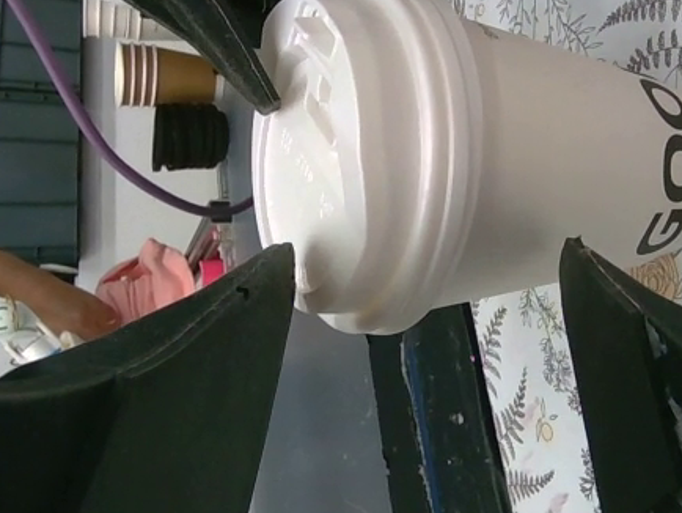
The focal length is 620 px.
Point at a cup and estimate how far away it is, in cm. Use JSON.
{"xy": [434, 155], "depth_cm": 12.1}
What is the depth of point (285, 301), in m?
0.139
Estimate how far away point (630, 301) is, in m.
0.104
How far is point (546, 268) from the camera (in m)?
0.158
